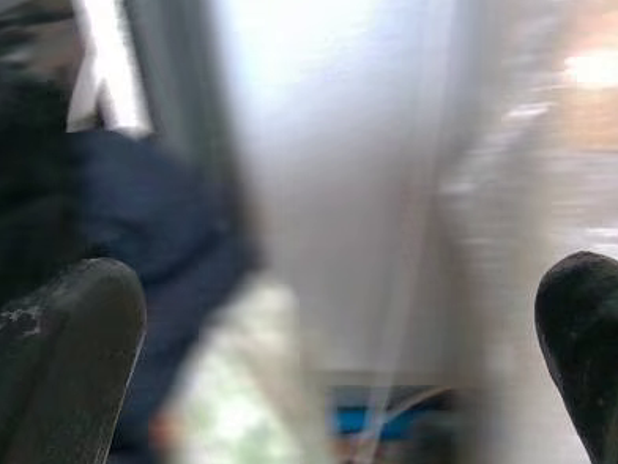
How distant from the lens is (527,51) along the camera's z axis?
1.032 ft

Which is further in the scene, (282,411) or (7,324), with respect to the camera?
(282,411)

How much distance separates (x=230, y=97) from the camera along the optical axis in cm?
83.1

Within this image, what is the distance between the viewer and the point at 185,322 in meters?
0.277

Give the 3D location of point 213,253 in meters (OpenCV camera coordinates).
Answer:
(-0.044, 0.010, 0.298)

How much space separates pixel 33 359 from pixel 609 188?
265 mm

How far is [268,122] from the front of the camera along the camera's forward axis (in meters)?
0.845

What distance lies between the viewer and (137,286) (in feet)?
0.334

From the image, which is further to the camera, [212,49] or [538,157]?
[212,49]

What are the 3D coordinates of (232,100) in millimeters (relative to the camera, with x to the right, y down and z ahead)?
(-98, -169, 833)

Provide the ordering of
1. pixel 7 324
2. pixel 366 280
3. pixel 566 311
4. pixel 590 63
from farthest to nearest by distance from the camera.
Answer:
pixel 366 280, pixel 590 63, pixel 566 311, pixel 7 324

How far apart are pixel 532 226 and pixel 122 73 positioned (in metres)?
0.691

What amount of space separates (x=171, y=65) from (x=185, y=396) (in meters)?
0.579

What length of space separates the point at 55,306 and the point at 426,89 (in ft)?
2.472

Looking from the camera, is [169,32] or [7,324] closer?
[7,324]

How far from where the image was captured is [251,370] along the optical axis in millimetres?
284

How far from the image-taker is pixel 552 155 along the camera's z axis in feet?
0.960

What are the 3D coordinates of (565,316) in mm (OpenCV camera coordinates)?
(37, 12, 93)

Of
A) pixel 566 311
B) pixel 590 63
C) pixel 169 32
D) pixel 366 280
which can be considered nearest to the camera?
pixel 566 311

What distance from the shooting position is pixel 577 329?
89mm

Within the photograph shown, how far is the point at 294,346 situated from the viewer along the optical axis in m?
0.310

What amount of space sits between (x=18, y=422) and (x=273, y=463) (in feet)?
0.715

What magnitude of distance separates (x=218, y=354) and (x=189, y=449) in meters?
0.042
